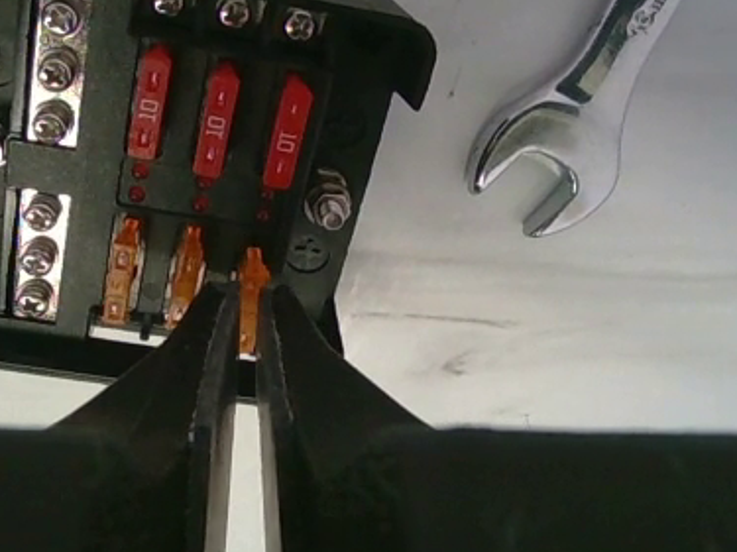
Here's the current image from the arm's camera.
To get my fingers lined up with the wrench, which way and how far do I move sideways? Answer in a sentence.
The left-right offset of the wrench with respect to the end effector is 7.2 cm right.

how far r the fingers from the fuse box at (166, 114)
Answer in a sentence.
The straight-line distance between the gripper tips and the fuse box is 3.8 cm.

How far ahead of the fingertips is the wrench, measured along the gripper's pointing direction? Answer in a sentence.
Looking down the gripper's axis, the fingertips are behind the wrench by 3.9 cm.

